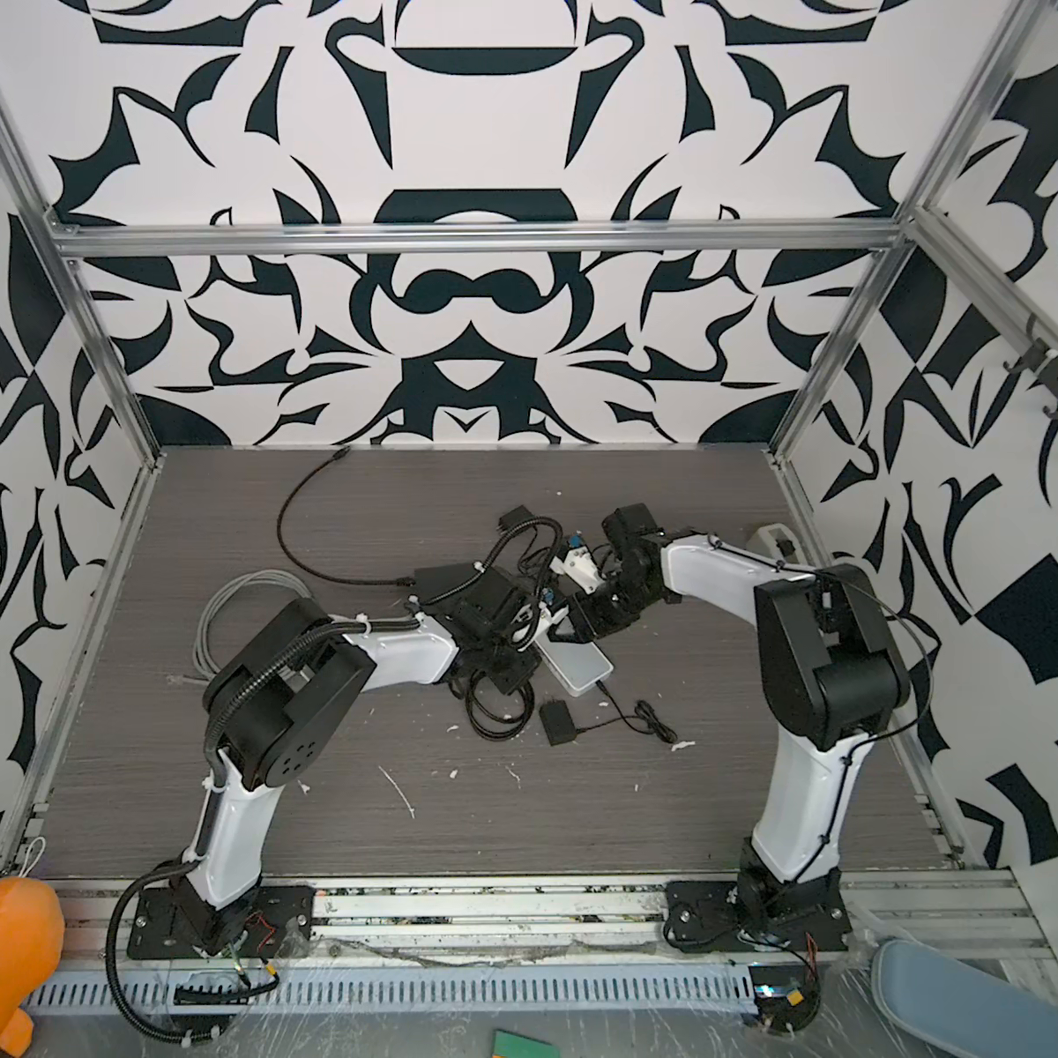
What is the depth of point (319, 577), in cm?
105.0
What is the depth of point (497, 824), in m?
0.828
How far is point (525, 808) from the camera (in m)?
0.838
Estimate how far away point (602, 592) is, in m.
0.884
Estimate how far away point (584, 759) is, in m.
0.880
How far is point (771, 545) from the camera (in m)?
1.051
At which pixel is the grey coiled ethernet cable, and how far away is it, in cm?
(218, 598), 101.6 cm
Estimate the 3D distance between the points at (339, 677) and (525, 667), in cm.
39.3
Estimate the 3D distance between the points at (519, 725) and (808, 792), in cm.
38.3
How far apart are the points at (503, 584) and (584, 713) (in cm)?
26.1
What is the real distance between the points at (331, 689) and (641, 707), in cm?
54.8
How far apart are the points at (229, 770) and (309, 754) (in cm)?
6.7
